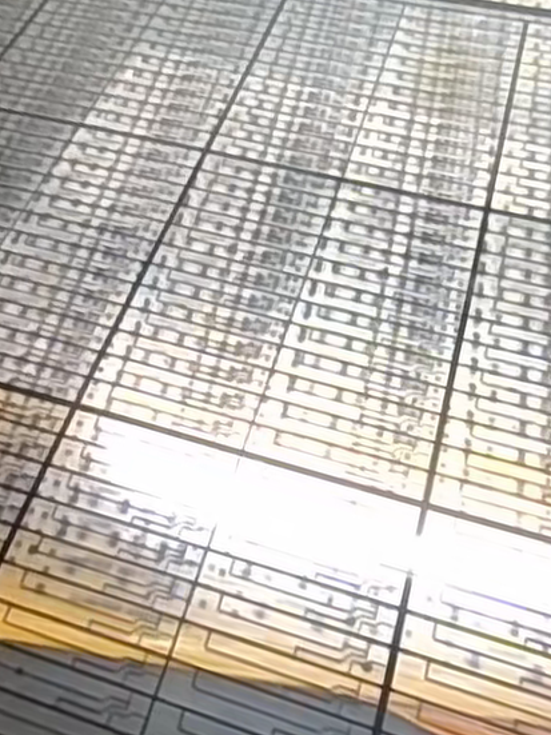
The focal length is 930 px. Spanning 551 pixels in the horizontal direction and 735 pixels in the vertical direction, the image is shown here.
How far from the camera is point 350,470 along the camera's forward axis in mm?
313

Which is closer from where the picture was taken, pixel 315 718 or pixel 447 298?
pixel 315 718

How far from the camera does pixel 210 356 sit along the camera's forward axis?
339 millimetres

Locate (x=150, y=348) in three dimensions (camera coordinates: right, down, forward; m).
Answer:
(-0.046, -0.007, 0.340)

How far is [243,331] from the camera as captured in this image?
34.5 centimetres

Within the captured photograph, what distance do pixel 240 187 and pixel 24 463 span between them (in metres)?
0.148

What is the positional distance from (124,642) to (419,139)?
24.4cm

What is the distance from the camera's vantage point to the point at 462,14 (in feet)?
1.509

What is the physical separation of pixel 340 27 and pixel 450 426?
0.234 meters

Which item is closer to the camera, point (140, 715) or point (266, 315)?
point (140, 715)

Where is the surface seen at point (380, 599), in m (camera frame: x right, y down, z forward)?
(0.031, 0.067, 0.290)

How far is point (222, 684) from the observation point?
277 millimetres

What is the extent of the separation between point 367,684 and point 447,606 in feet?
0.108

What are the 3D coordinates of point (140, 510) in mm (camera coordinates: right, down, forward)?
(-43, 45, 305)

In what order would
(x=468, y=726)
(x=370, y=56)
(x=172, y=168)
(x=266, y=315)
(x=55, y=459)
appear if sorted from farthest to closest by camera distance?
(x=370, y=56), (x=172, y=168), (x=266, y=315), (x=55, y=459), (x=468, y=726)

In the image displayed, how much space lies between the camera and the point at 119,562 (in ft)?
0.975

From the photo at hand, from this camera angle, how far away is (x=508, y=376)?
0.335 metres

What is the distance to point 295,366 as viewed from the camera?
0.336 meters

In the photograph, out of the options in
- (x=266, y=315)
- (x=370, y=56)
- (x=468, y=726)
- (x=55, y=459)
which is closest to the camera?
(x=468, y=726)

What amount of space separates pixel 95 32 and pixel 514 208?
0.747ft

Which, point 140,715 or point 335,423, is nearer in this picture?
point 140,715

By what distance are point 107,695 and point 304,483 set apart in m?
0.086

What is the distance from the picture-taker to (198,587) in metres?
0.292
